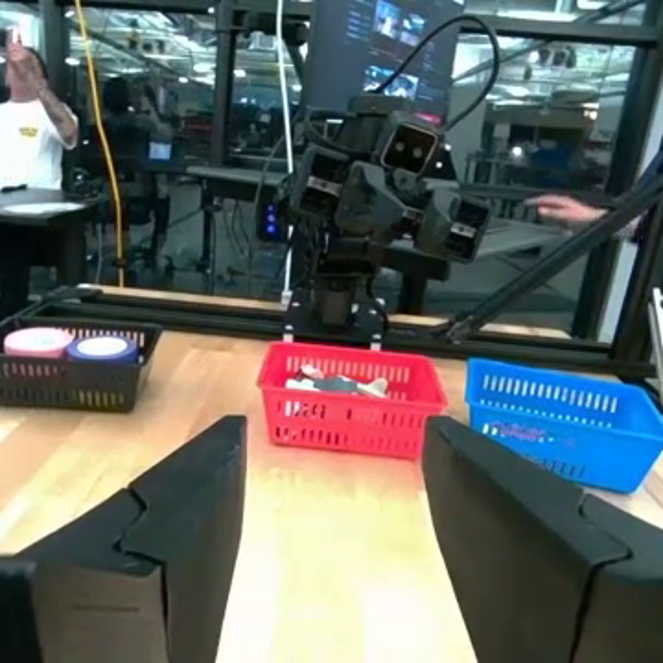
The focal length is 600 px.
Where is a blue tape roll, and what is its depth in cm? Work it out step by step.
Location: (98, 348)
Edge pixels: (67, 348), (137, 348)
Size in pixels = 137 - 67 = 70 px
Actual size ≈ 6.2 cm
Depth = focal length * actual size / size in pixels = 600 * 6.2 / 70 = 53.1 cm
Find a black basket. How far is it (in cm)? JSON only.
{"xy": [24, 380], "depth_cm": 51.7}
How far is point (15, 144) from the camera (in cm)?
215.8
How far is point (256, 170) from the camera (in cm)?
147.1
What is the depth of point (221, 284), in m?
3.10
